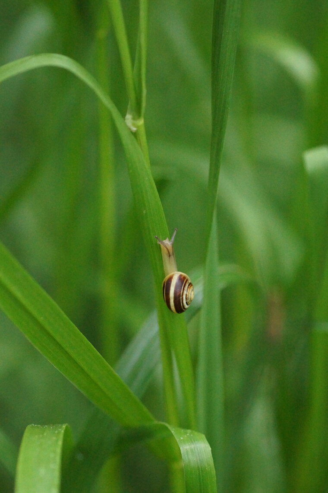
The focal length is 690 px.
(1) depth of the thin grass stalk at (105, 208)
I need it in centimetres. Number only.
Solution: 36.3
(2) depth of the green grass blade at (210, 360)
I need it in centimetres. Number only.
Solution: 27.6
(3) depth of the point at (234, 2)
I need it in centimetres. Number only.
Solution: 22.6
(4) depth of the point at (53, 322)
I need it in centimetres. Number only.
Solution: 22.5
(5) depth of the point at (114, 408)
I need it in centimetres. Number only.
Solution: 24.6
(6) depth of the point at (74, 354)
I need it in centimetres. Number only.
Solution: 22.8
